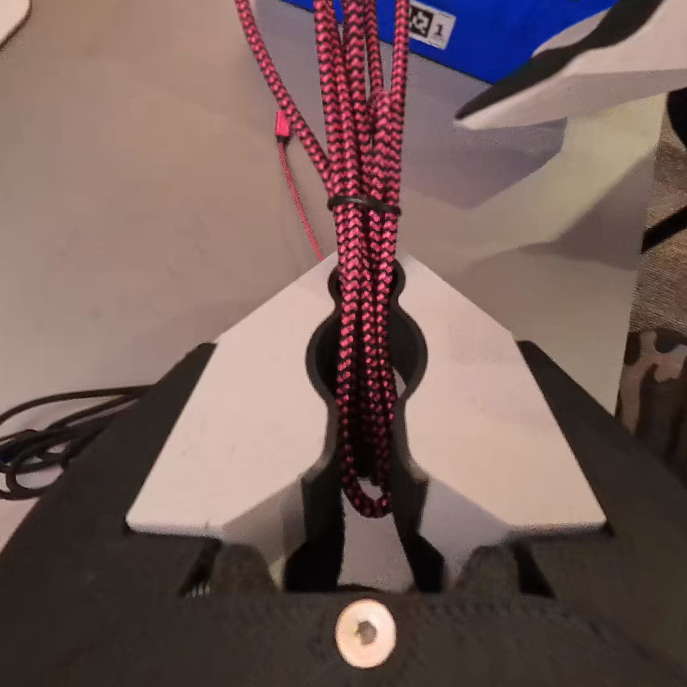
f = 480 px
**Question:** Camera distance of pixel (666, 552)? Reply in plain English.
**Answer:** In this image, the depth of pixel (666, 552) is roughly 61 mm.

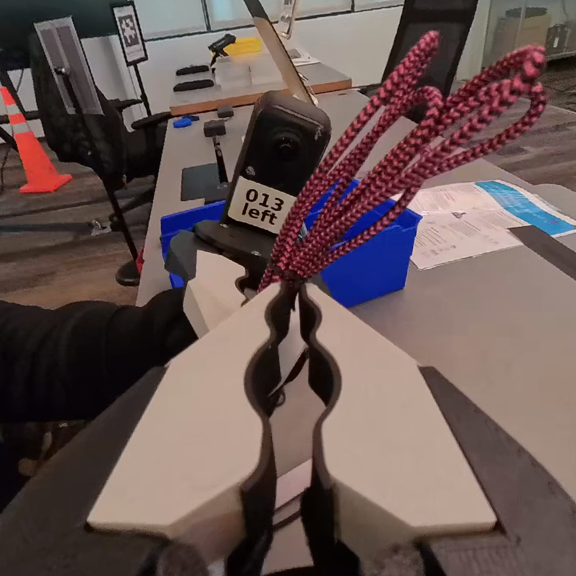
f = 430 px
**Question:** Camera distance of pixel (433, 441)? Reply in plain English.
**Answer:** In this image, the depth of pixel (433, 441) is roughly 74 mm.

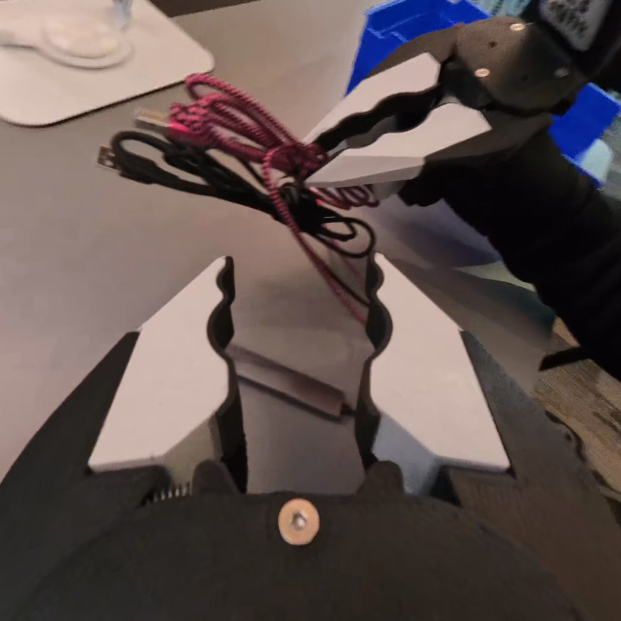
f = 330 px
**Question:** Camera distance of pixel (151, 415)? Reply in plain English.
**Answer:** In this image, the depth of pixel (151, 415) is roughly 69 mm.

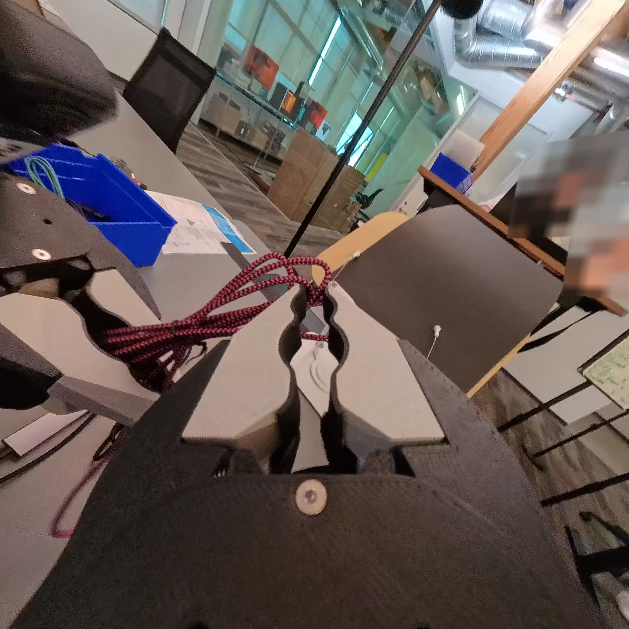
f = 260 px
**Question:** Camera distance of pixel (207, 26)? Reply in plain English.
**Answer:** In this image, the depth of pixel (207, 26) is roughly 3790 mm.

